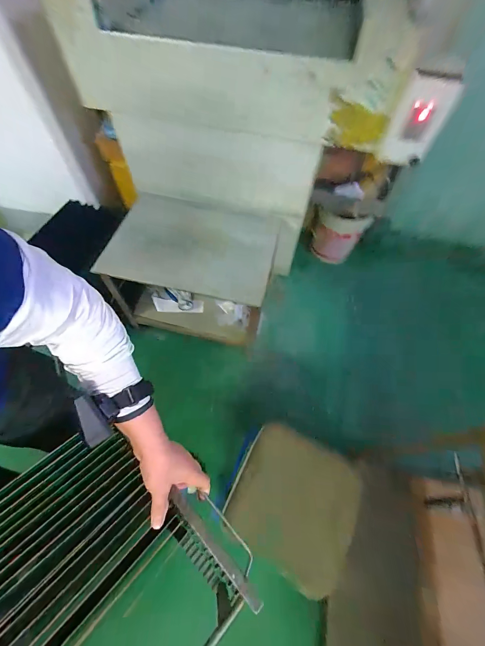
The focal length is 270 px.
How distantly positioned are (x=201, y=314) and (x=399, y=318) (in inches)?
45.93

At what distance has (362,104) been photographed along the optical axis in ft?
2.497

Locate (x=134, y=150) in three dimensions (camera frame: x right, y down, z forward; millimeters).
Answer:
(-423, -678, 1065)

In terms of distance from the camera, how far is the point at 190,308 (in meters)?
1.331

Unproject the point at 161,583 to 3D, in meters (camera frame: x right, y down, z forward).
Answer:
(-0.366, 1.177, 1.220)

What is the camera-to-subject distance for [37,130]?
118.3 cm

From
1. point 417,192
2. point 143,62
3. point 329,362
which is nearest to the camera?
point 143,62

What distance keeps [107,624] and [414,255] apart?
234.9 centimetres

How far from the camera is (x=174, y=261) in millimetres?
990

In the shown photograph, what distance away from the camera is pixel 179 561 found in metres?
1.306

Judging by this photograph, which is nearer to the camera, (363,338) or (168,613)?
(168,613)

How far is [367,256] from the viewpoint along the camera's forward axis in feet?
5.565

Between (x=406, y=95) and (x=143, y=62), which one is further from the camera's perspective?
(x=143, y=62)

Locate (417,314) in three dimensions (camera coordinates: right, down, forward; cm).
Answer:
(101.7, -5.2, 157.5)

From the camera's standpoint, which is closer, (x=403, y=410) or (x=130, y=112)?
(x=130, y=112)

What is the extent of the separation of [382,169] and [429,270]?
0.719m

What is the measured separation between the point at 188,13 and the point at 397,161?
842mm

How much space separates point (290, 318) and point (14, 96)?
1668 mm

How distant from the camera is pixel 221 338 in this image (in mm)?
1316

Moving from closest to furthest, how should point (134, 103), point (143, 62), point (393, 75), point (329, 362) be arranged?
point (393, 75) → point (143, 62) → point (134, 103) → point (329, 362)

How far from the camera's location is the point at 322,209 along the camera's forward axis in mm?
1459

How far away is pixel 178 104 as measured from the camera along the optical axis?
2.848 feet

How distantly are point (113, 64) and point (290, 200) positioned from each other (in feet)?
2.357
